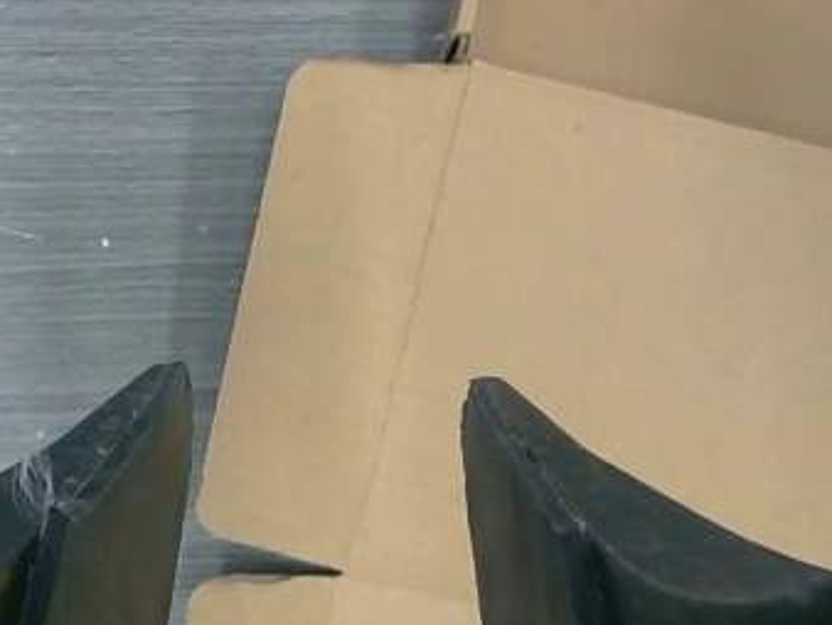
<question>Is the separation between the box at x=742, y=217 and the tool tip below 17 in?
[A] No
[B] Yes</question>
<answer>B</answer>
